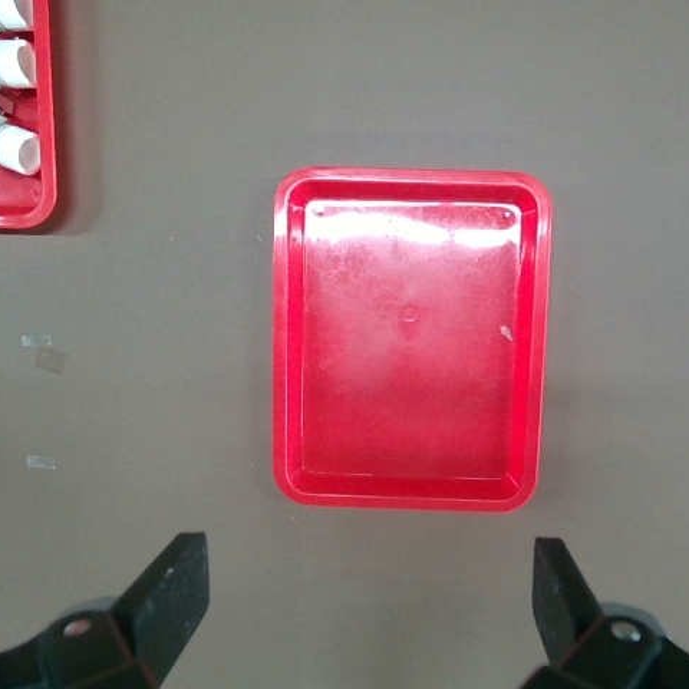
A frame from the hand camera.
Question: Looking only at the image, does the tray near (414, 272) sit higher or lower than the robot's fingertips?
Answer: higher

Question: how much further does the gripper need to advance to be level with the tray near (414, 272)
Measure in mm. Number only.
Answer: 411

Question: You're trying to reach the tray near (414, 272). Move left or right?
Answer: right

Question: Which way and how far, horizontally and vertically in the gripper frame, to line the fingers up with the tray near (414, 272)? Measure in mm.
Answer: 16 to the right, 88 up

